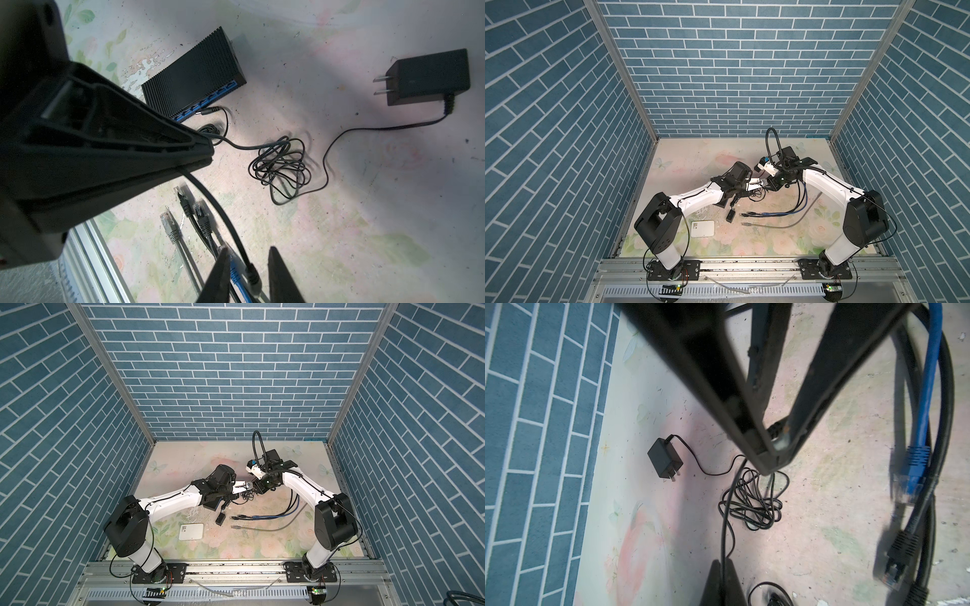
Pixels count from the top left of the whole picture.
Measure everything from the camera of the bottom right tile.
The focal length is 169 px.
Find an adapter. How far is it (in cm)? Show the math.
Location: (663, 460)
Edges: (653, 465), (677, 454)
Size in the image = sqrt((677 - 653)^2 + (465 - 454)^2) = 26 px
Actual size ≈ 4.0 cm
Depth = focal length * actual size / size in the image = 169 * 4.0 / 26 = 26.0 cm
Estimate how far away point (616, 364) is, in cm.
41.3
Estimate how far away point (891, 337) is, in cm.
15.8
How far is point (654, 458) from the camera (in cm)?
26.5
